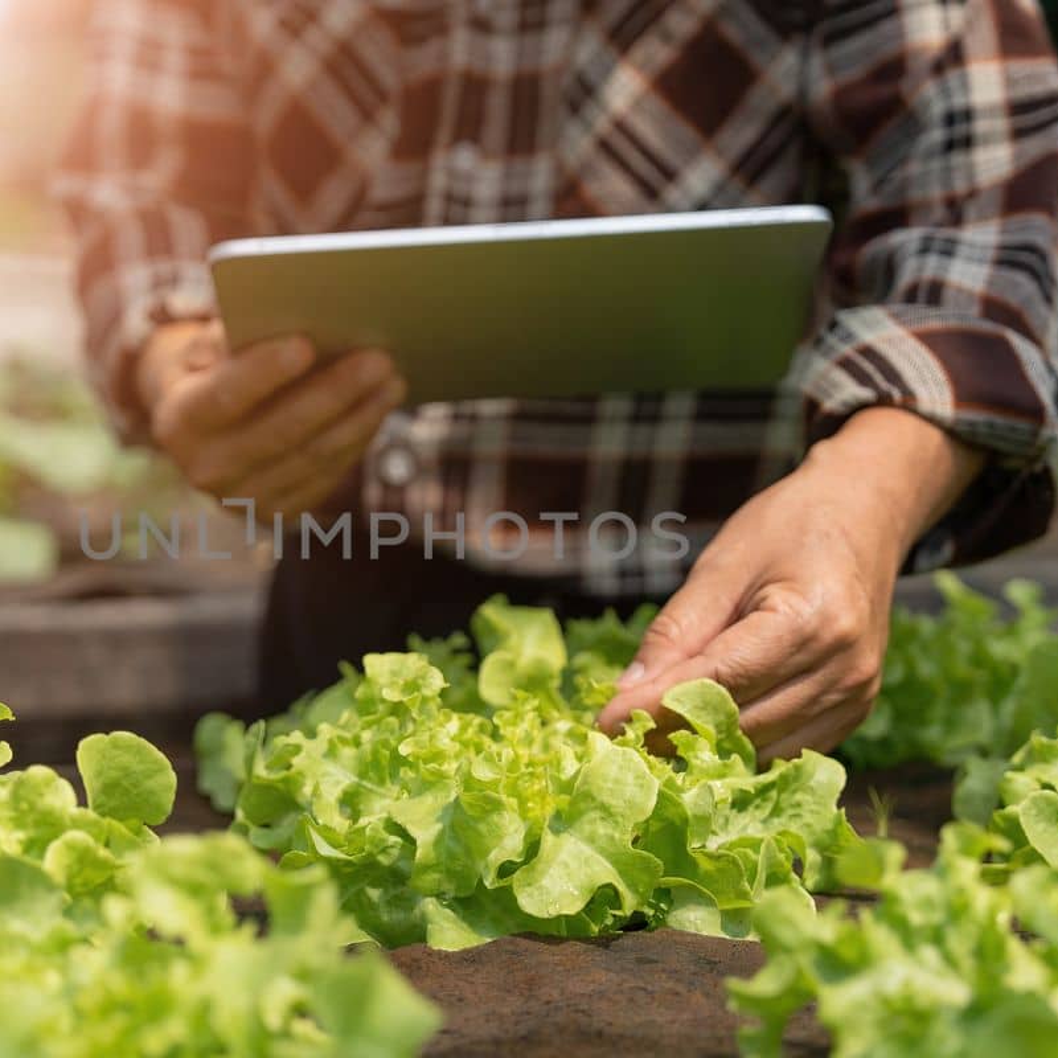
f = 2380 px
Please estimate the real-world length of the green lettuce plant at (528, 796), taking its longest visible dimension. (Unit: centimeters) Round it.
23 cm

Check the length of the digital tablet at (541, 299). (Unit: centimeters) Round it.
24 cm

